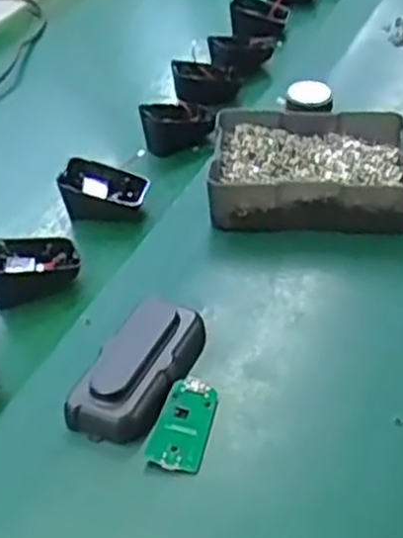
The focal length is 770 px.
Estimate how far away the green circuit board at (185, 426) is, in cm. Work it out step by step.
Edge pixels: (197, 378), (169, 472)
Physical span ≈ 5.8 cm
Span in pixels = √((197 - 169)² + (472 - 378)²) = 98 px
Depth = focal length × physical span / span in pixels = 770 × 5.8 / 98 = 45.6 cm
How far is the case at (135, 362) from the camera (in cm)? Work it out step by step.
Edge pixels: (183, 307), (95, 437)
Physical span ≈ 9.9 cm
Span in pixels = √((183 - 95)² + (437 - 307)²) = 157 px
Depth = focal length × physical span / span in pixels = 770 × 9.9 / 157 = 48.6 cm
